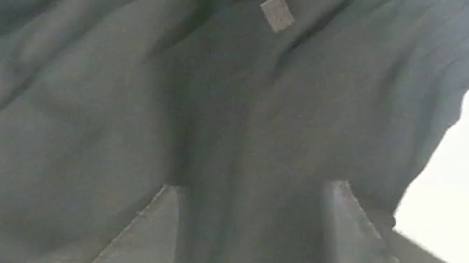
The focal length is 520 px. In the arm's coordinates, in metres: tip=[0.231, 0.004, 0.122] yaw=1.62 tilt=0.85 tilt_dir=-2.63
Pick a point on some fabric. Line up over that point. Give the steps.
Fabric: at (78, 42)
Going straight down, the gripper lands at: (354, 144)
Error right in the image ≈ -0.131 m
Error up in the image ≈ 0.047 m
Image right, in the arm's axes = (cos(yaw), sin(yaw)) = (cos(1.62), sin(1.62)) = (-0.049, 0.999)
Image up, in the arm's axes = (-sin(yaw), cos(yaw)) = (-0.999, -0.049)
Move = error right · image right + error up · image up = -0.131 · (-0.049, 0.999) + 0.047 · (-0.999, -0.049) = (-0.041, -0.133) m
Goal = tip + move = (0.231, 0.004) + (-0.041, -0.133) = (0.190, -0.129) m
Length of the move = √((-0.041)² + (-0.133)²) = 0.139 m
Lined up to begin with (within 0.02 m)? 0.139 ≥ 0.02, so no
